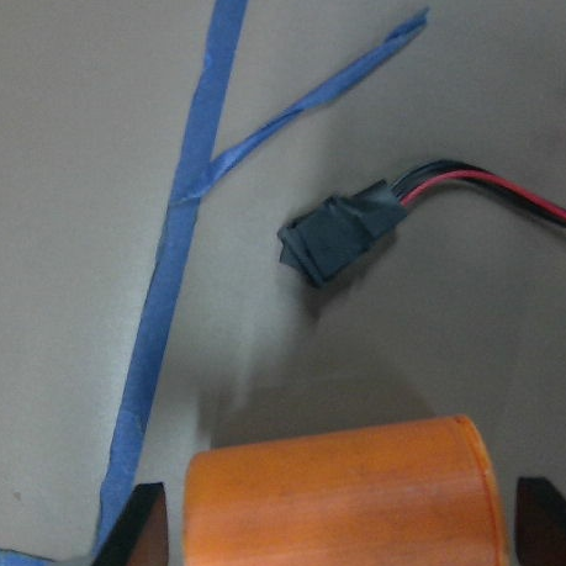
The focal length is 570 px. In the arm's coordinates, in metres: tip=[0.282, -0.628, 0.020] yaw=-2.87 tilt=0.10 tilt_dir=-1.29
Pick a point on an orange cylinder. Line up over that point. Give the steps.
Orange cylinder: pixel (344, 496)
Spot straight below the gripper: (336, 493)
Offset right in the picture: about 0.000 m
Offset up in the picture: about 0.005 m
Picture right, in the arm's axes = (cos(yaw), sin(yaw)) = (cos(-2.87), sin(-2.87)) = (-0.963, -0.268)
Picture up, in the arm's axes = (-sin(yaw), cos(yaw)) = (0.268, -0.963)
Move = offset right * picture right + offset up * picture up = 0.000 * (-0.963, -0.268) + 0.005 * (0.268, -0.963) = (0.001, -0.005) m
Target = tip + move = (0.282, -0.628) + (0.001, -0.005) = (0.283, -0.633) m
Length of the move = sqrt(0.001^2 + (-0.005)^2) = 0.005 m
Lined up to begin with (within 0.02 m)? 0.005 < 0.02, so yes
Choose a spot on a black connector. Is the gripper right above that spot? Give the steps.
Black connector: pixel (338, 237)
Spot straight below the gripper: (336, 493)
Offset right in the picture: about 0.001 m
Offset up in the picture: about 0.072 m
Picture right, in the arm's axes = (cos(yaw), sin(yaw)) = (cos(-2.87), sin(-2.87)) = (-0.963, -0.268)
Picture up, in the arm's axes = (-sin(yaw), cos(yaw)) = (0.268, -0.963)
Move = offset right * picture right + offset up * picture up = 0.001 * (-0.963, -0.268) + 0.072 * (0.268, -0.963) = (0.018, -0.070) m
Target = tip + move = (0.282, -0.628) + (0.018, -0.070) = (0.300, -0.698) m
Length of the move = sqrt(0.018^2 + (-0.070)^2) = 0.072 m
Lined up (within 0.02 m)? 0.072 >= 0.02, so no
